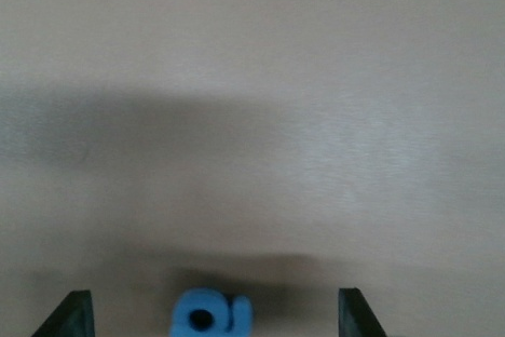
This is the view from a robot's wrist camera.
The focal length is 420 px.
What is the depth gap between the gripper fingertips and the blue letter at 208,321, along the approach direction only in cm?
Answer: 0.7 cm
lateral delta fingertips to the blue letter at 208,321
(in cm)
Answer: left 0.4 cm
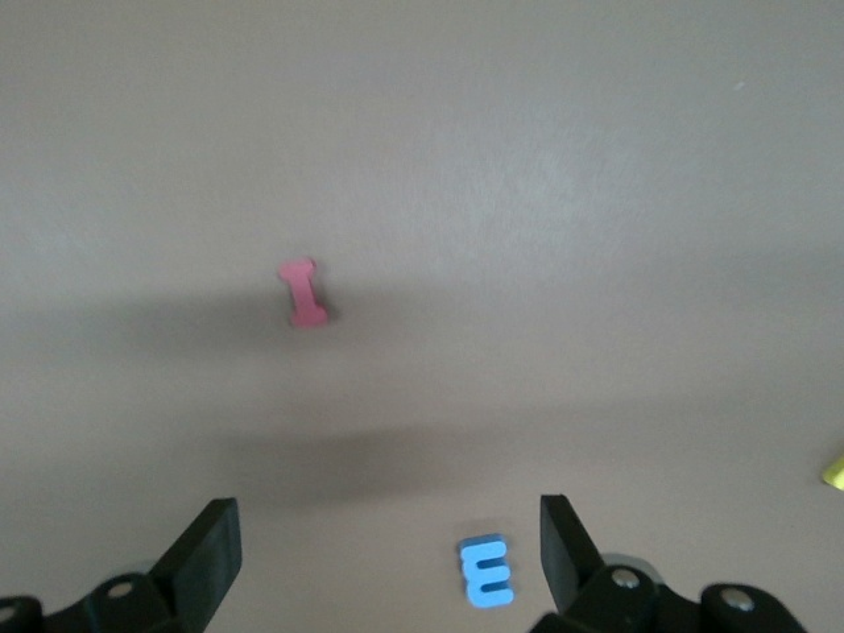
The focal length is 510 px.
What is the depth gap between the gripper fingertips and the flat blue letter at 487,572, along the approach direction only?
(A) 2.6 cm
(B) 9.8 cm
(C) 5.1 cm
Answer: (B)
lateral delta fingertips to the flat blue letter at 487,572
(A) left 4.5 cm
(B) right 4.5 cm
Answer: (B)
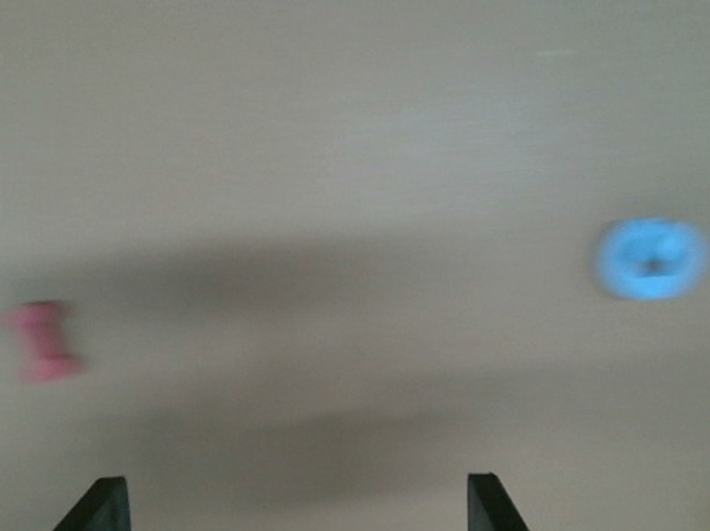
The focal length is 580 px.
What is the depth gap between the gripper fingertips and the blue letter at 652,260, along the approach direction only?
(A) 63.2 cm
(B) 13.9 cm
(C) 6.5 cm
(D) 29.6 cm
Answer: (C)
lateral delta fingertips to the blue letter at 652,260
(A) right 13.4 cm
(B) left 13.4 cm
Answer: (A)
